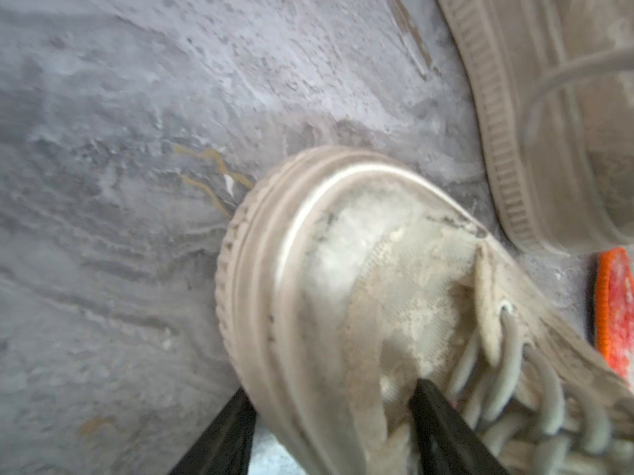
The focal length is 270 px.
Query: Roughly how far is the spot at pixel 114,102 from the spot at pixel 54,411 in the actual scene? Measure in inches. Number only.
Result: 3.3
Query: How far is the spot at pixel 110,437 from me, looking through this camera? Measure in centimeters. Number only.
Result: 8.1
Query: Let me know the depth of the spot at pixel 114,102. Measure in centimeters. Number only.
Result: 8.4
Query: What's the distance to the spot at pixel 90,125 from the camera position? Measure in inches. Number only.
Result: 3.2
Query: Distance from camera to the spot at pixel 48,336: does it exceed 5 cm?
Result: Yes.
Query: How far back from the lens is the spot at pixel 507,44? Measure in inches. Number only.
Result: 4.7
